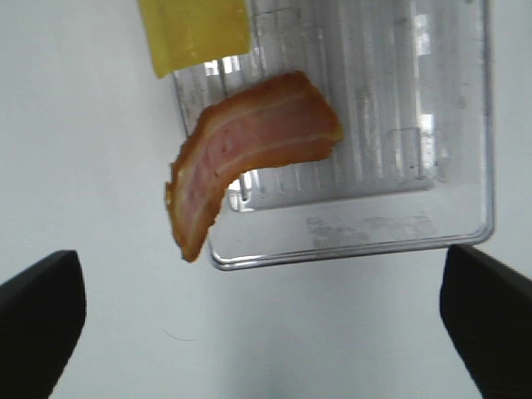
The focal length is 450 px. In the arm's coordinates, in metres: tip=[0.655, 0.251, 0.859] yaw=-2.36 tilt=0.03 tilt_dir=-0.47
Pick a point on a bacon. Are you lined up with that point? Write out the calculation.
Bacon: pixel (279, 123)
Where the gripper would land: (260, 144)
Error right in the picture ≈ 0.009 m
Error up in the picture ≈ 0.011 m
Picture right, in the arm's axes = (cos(yaw), sin(yaw)) = (cos(-2.36), sin(-2.36)) = (-0.710, -0.704)
Picture up, in the arm's axes = (-sin(yaw), cos(yaw)) = (0.704, -0.710)
Move = error right × picture right + error up × picture up = 0.009 × (-0.710, -0.704) + 0.011 × (0.704, -0.710) = (0.001, -0.014) m
Target = tip + move = (0.655, 0.251) + (0.001, -0.014) = (0.656, 0.237) m
Length of the move = √(0.001² + (-0.014)²) = 0.014 m
Lined up (within 0.02 m)? 0.014 < 0.02, so yes
